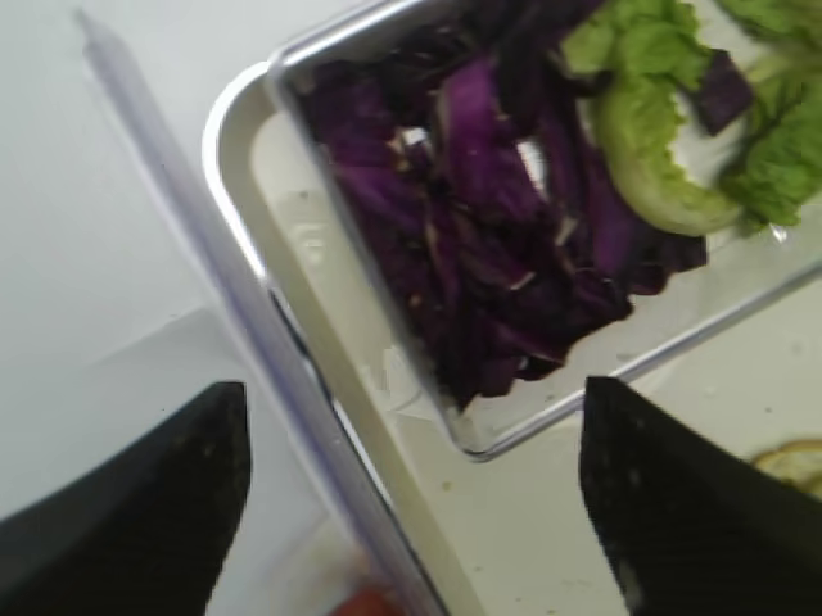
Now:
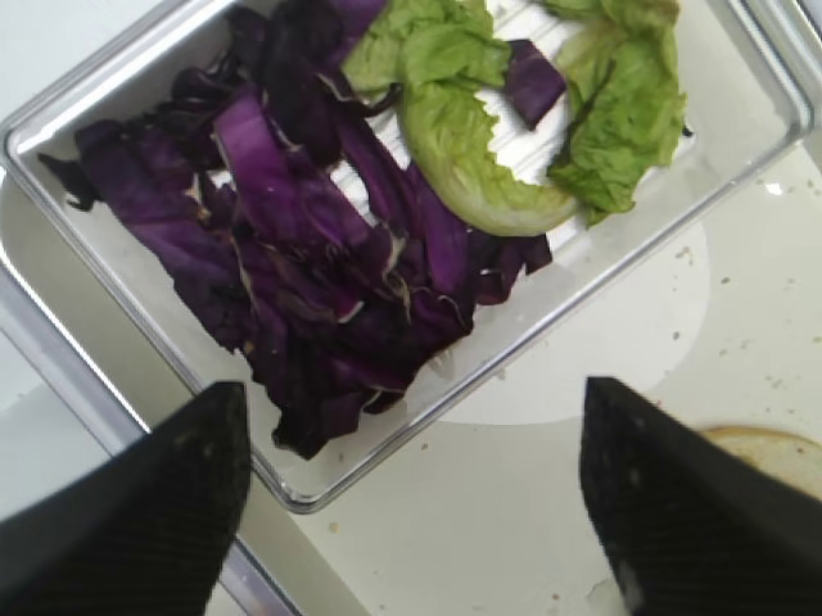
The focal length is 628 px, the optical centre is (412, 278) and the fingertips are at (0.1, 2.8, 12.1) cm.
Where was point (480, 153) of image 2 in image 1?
[661, 150]
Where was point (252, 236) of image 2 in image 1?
[445, 194]
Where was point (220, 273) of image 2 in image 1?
[410, 224]
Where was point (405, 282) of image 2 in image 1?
[569, 262]
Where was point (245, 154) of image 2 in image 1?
[465, 114]
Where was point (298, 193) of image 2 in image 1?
[492, 160]
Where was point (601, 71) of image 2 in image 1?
[791, 92]
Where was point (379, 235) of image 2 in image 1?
[553, 213]
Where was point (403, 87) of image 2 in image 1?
[614, 76]
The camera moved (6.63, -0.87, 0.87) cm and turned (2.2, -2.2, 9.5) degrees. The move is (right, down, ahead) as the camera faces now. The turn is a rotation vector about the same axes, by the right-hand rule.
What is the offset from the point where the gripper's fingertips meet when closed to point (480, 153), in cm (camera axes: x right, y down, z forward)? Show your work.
Match in image 1: (661, 150)
Lens distortion: small
Corrected for the turn = (661, 150) rotated by (-2.2, 2.2, -9.5) degrees = (664, 132)
Shift in x = 664 - 480 = 184 px
Pixels from centre = 664 - 412 = 252 px
Depth = (focal length * move right - pixels from centre * move ahead) / shift = (628 * 6.63 - 252 * 0.87) / 184 = (4163.64 - 219.24) / 184 = 3944.4 / 184 = 21.4 cm
Right of the camera = (x - centre x) * depth / focal length = (480 - 412) * 21.4 / 628 = 2.3 cm
Down from the camera = (y - centre y) * depth / focal length = (153 - 278) * 21.4 / 628 = -4.3 cm
Offset = (right, down, depth) - fingertips = (2.3, -4.3, 21.4) - (0.1, 2.8, 12.1) = (2.2, -7.1, 9.3) cm
Between the fingers? no
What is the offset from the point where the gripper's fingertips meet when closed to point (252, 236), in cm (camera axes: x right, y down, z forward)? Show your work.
Match in image 1: (445, 194)
Lens distortion: small
Corrected for the turn = (445, 194) rotated by (-2.2, 2.2, -9.5) degrees = (457, 212)
Shift in x = 457 - 252 = 205 px
Pixels from centre = 457 - 412 = 45 px
Depth = (focal length * move right - pixels from centre * move ahead) / shift = (628 * 6.63 - 45 * 0.87) / 205 = (4163.64 - 39.15) / 205 = 4124.49 / 205 = 20.1 cm
Right of the camera = (x - centre x) * depth / focal length = (252 - 412) * 20.1 / 628 = -5.1 cm
Down from the camera = (y - centre y) * depth / focal length = (236 - 278) * 20.1 / 628 = -1.3 cm
Offset = (right, down, depth) - fingertips = (-5.1, -1.3, 20.1) - (0.1, 2.8, 12.1) = (-5.2, -4.1, 8.0) cm
Between the fingers? no
